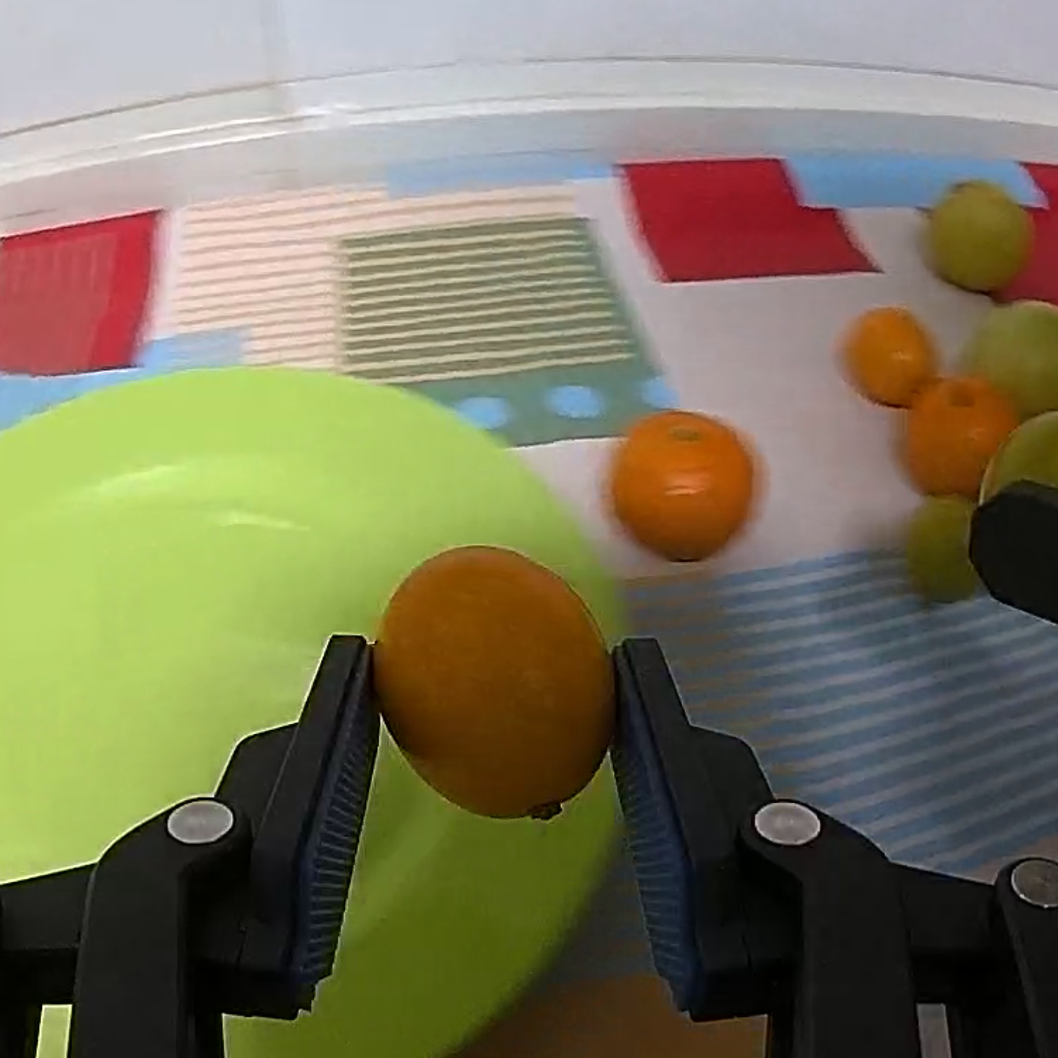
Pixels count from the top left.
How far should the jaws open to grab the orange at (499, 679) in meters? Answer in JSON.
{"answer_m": 0.032}
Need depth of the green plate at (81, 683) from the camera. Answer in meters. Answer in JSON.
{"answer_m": 0.197}
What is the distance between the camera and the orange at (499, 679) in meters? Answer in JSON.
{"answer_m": 0.106}
